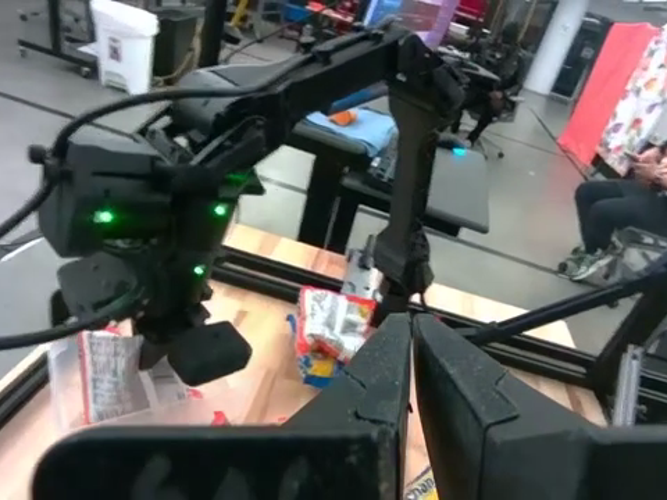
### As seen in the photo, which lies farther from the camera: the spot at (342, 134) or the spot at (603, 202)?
It's the spot at (603, 202).

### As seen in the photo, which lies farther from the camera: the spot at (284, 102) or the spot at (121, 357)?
It's the spot at (121, 357).

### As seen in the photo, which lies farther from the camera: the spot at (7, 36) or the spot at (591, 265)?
It's the spot at (7, 36).

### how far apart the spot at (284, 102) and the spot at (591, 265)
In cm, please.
approx 310.5 centimetres

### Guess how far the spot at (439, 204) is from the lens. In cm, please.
Looks like 103.9 centimetres.

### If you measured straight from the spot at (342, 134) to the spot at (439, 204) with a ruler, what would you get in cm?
The distance is about 27.7 centimetres.

